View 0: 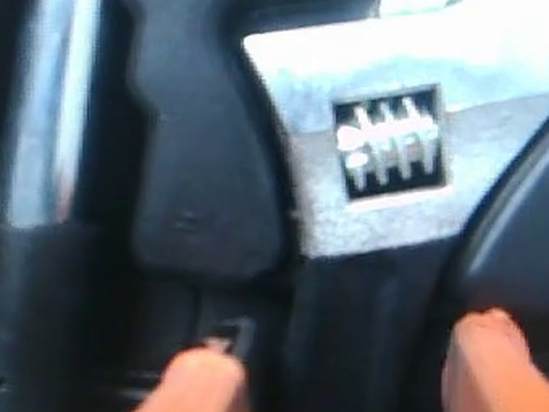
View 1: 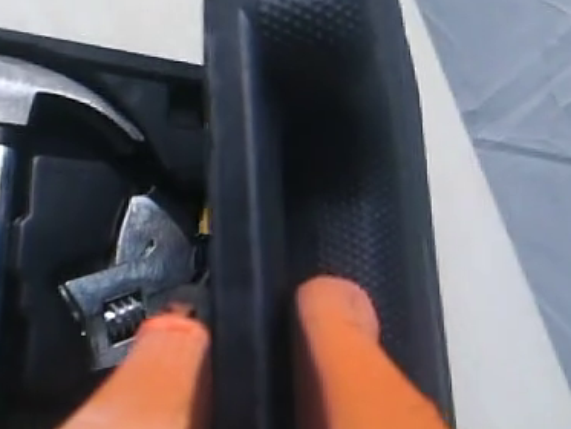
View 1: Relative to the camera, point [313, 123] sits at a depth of 128mm.
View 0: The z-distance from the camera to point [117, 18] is 105mm.
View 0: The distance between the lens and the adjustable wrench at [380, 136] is 104mm.
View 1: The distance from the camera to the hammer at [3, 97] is 257mm.
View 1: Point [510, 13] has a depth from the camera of 465mm.
